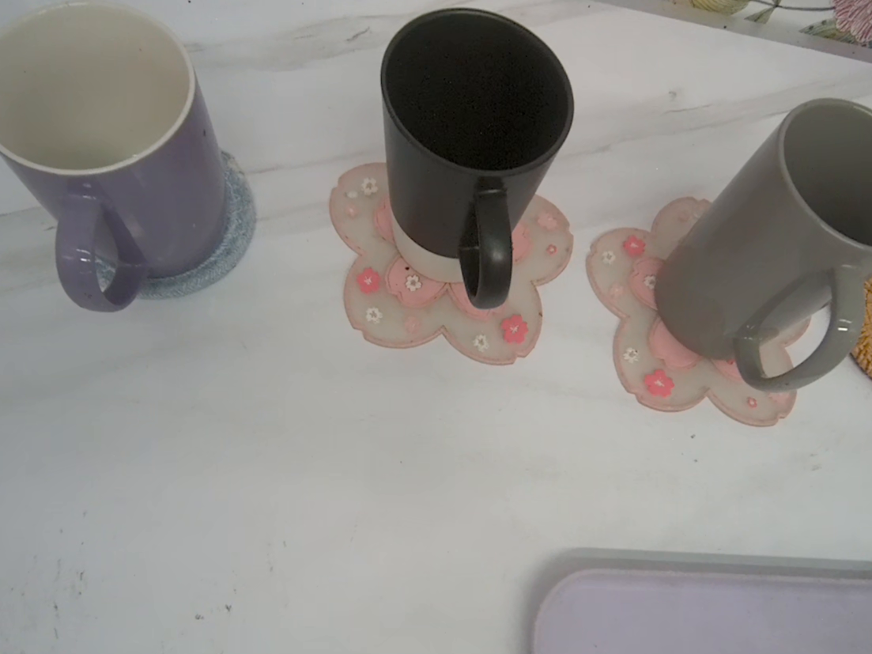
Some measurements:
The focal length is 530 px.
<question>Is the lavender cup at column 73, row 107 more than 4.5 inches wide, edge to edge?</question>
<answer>No.</answer>
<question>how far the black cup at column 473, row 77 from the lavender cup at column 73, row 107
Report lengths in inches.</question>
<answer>Approximately 7.8 inches.</answer>
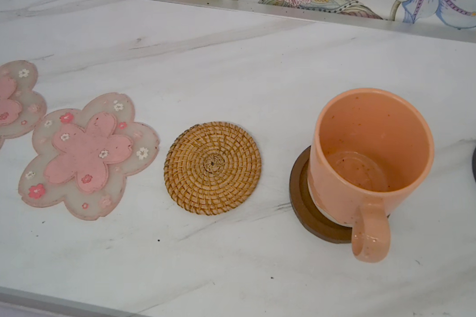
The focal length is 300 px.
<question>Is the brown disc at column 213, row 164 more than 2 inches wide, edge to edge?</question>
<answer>Yes.</answer>
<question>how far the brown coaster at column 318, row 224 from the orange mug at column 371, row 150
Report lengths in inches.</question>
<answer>Approximately 3.4 inches.</answer>
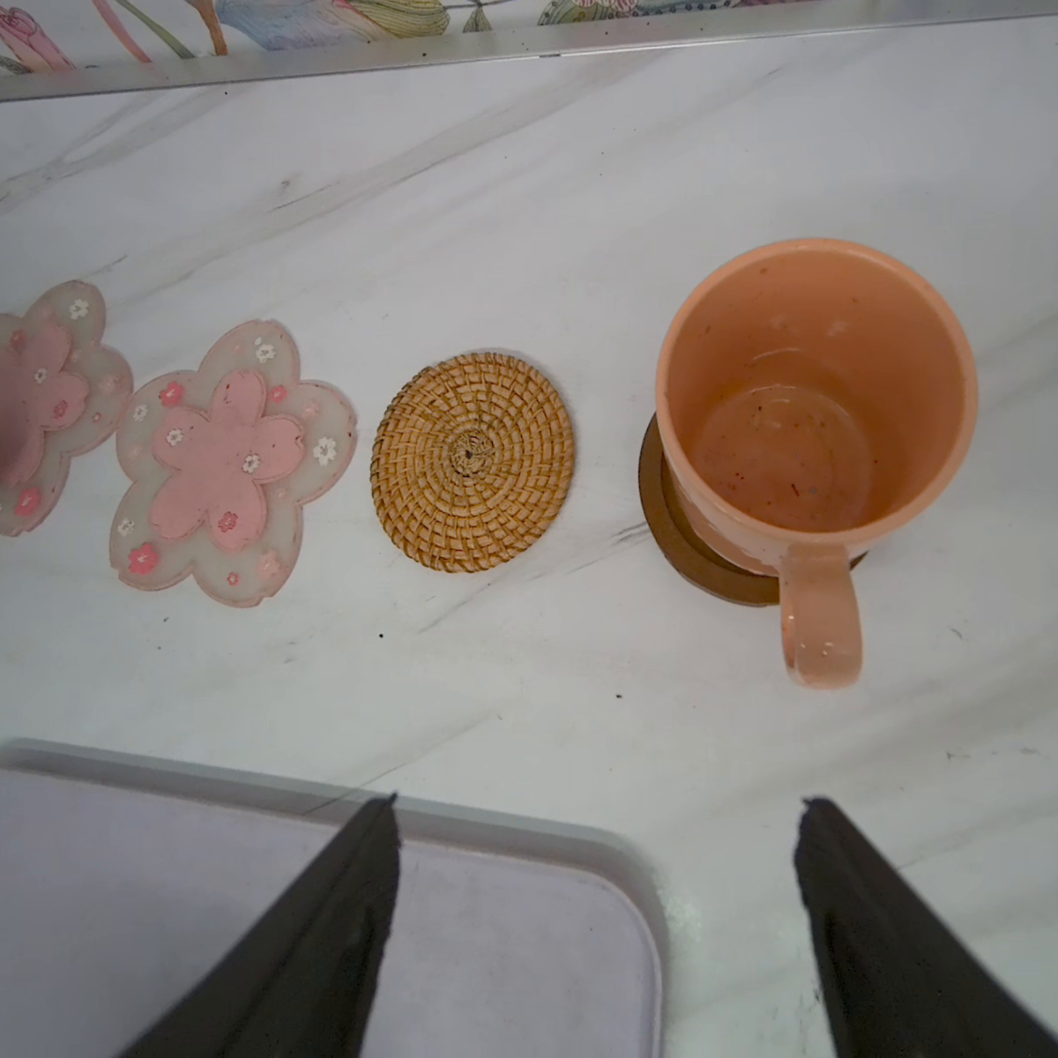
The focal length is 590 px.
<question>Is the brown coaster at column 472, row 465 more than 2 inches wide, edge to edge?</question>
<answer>Yes.</answer>
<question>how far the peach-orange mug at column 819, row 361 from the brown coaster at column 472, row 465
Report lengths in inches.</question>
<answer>Approximately 6.5 inches.</answer>
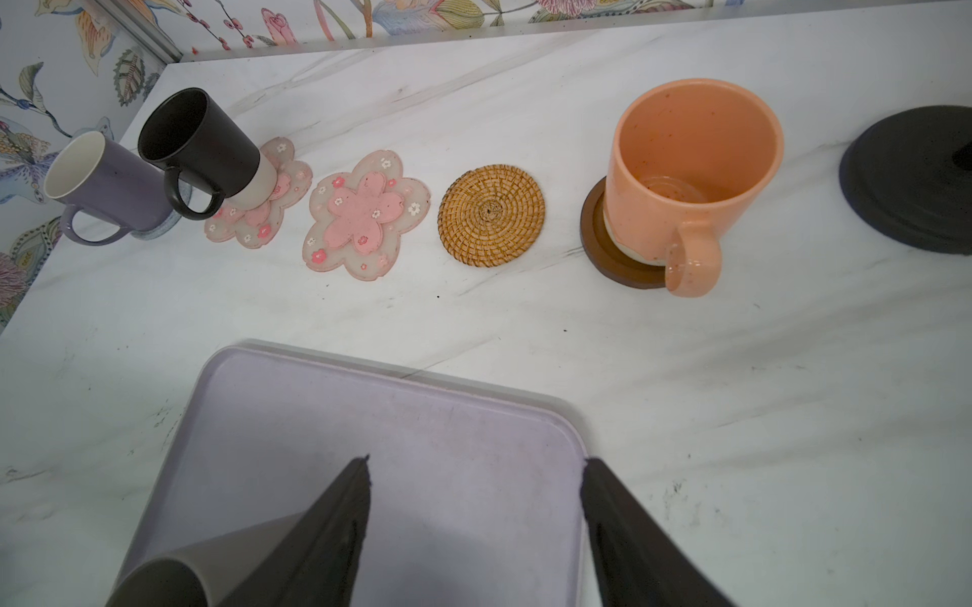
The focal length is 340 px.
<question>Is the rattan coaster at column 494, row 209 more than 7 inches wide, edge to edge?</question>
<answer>No.</answer>
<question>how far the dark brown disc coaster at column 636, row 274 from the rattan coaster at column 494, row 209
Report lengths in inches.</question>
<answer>Approximately 5.6 inches.</answer>
